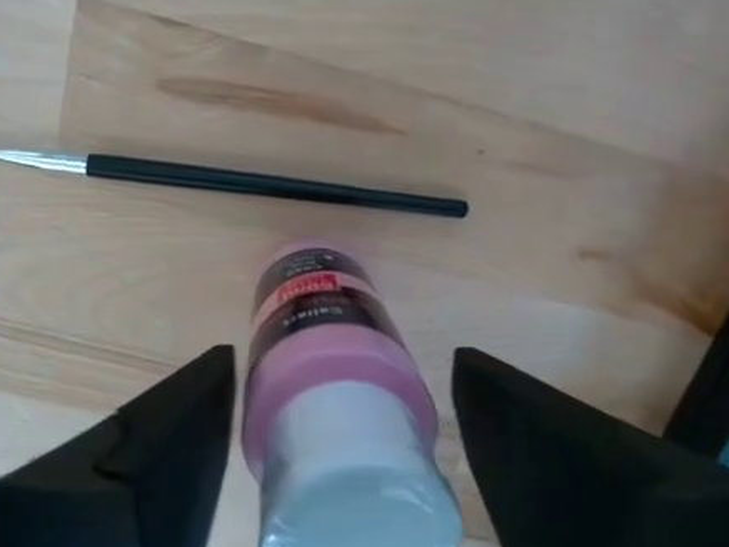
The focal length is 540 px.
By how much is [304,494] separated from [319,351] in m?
0.03

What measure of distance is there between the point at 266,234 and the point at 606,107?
3.97 inches

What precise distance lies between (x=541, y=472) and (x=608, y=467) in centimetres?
1.4

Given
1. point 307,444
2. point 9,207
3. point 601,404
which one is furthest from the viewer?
point 601,404

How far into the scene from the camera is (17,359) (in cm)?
15.4

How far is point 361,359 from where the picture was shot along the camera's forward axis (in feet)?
0.29

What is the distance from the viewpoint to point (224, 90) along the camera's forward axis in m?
0.14

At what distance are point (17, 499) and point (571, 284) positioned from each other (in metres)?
0.16

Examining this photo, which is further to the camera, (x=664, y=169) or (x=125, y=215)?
(x=664, y=169)

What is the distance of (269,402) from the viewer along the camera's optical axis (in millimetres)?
84

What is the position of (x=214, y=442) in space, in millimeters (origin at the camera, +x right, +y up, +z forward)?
(-24, -27, 85)

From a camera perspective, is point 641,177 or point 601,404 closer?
point 641,177

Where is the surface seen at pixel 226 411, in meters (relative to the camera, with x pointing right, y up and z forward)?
(-0.024, -0.024, 0.091)

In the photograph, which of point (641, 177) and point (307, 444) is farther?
point (641, 177)

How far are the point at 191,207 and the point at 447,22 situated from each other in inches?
3.33

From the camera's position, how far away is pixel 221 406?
0.289 ft

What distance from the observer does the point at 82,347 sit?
0.16m

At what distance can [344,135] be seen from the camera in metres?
0.15

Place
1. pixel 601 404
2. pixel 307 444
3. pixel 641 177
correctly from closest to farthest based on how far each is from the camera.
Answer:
pixel 307 444, pixel 641 177, pixel 601 404

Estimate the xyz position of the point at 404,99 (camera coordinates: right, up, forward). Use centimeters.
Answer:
(1.0, 4.7, 14.9)

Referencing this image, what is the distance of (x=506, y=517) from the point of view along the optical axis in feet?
0.29

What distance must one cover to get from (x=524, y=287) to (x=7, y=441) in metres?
0.17

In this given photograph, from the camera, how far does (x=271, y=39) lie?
139 mm
